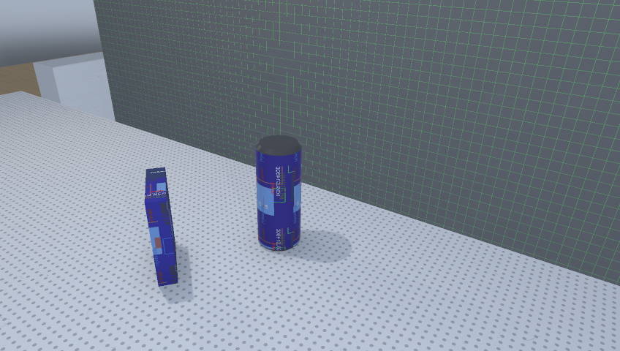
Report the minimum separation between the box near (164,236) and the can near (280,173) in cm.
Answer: 10
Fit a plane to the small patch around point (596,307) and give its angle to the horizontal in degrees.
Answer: 0
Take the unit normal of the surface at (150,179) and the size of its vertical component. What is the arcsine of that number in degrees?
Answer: 90
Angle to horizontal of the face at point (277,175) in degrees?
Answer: 90
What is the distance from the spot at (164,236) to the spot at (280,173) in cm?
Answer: 14
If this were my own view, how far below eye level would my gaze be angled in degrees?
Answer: 27
